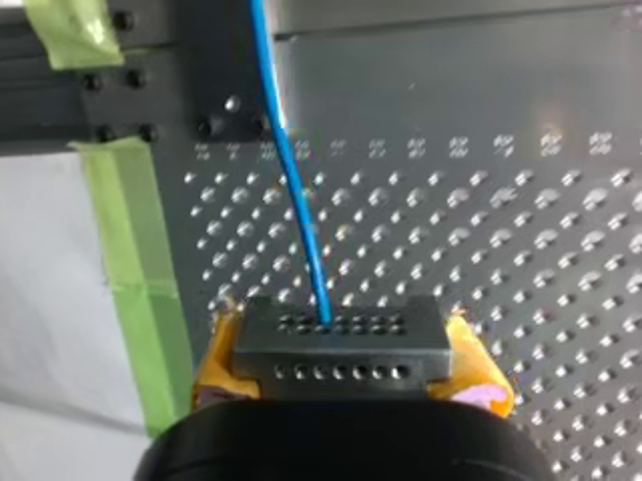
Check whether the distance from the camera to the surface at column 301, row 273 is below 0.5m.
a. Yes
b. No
a. Yes
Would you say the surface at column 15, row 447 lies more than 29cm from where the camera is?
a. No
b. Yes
b. Yes
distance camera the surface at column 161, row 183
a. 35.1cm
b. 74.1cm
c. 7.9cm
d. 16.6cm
a. 35.1cm
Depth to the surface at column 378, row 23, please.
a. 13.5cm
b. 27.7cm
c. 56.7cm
b. 27.7cm
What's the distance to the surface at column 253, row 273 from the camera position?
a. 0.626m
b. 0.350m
b. 0.350m
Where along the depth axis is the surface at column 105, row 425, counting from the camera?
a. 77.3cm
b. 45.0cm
b. 45.0cm
